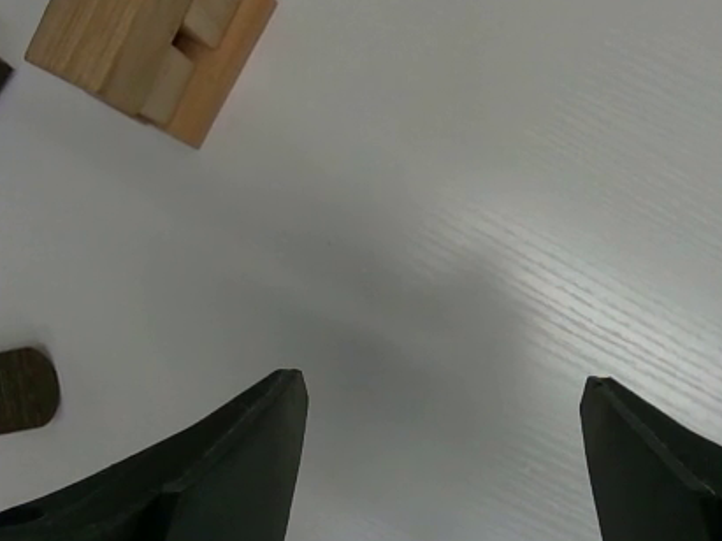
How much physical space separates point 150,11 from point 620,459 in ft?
0.737

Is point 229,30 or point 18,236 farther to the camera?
point 18,236

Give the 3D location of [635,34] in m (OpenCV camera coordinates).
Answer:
(0.119, -0.103, 0.290)

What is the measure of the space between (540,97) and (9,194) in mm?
242

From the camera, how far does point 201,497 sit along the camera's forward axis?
9.1 centimetres

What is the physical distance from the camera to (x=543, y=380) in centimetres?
29.2

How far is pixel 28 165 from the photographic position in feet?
1.092

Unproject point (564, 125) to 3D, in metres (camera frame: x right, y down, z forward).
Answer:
(0.089, -0.063, 0.294)

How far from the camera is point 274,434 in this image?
12.8 cm

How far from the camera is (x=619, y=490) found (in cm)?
11.1

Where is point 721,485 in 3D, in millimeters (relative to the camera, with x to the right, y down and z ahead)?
(44, 27, 79)

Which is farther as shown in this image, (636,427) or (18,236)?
(18,236)

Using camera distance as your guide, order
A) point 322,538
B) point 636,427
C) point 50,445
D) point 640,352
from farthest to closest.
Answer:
point 50,445, point 322,538, point 640,352, point 636,427

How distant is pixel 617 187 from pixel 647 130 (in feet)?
0.091

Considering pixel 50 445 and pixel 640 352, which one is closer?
pixel 640 352

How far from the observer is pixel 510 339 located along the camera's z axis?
295mm

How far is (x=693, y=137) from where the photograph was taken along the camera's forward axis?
285 millimetres

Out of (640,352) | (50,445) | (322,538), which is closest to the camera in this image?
(640,352)

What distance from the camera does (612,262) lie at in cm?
28.9

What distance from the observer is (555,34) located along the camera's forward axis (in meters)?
0.296

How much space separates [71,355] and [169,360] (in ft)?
0.149

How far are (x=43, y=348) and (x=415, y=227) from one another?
0.177 meters

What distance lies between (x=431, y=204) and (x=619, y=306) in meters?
0.093
